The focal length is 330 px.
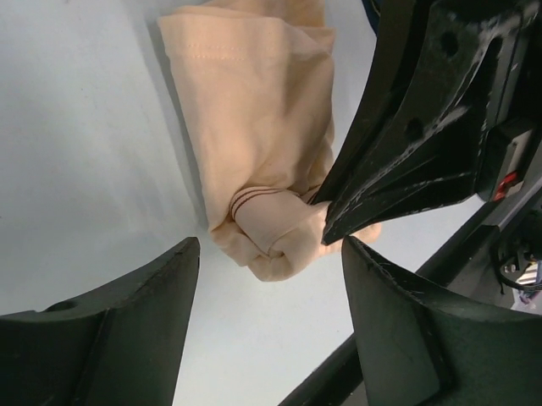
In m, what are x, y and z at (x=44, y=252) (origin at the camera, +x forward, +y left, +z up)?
(0.138, 0.097, -0.020)

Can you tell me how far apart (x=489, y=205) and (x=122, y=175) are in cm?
41.0

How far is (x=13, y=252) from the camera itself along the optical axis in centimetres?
13.2

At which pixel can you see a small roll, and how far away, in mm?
(275,249), 156 mm

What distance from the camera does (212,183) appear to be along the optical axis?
0.166 metres

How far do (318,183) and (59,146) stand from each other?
13.5 cm

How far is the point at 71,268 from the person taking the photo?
144 millimetres

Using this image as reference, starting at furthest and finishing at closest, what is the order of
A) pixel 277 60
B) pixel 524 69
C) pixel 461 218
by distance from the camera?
pixel 461 218 → pixel 277 60 → pixel 524 69

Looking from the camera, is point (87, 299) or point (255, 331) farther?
point (255, 331)

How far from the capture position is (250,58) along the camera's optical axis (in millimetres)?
162

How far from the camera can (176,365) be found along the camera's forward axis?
116mm

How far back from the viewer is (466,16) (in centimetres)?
9.7

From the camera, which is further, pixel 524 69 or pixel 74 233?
pixel 74 233

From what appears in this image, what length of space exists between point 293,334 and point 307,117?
14.0 centimetres

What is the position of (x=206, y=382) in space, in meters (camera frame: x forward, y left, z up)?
(0.185, 0.038, -0.100)

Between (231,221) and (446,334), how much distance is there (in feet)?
0.421

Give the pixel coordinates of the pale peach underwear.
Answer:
[255,127]

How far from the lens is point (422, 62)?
4.61 inches

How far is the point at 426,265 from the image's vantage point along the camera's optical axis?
0.318m
